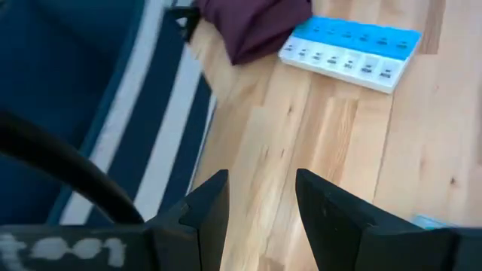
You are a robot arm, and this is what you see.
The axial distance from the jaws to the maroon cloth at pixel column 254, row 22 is thirty-eight centimetres.
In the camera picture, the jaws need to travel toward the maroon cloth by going up.
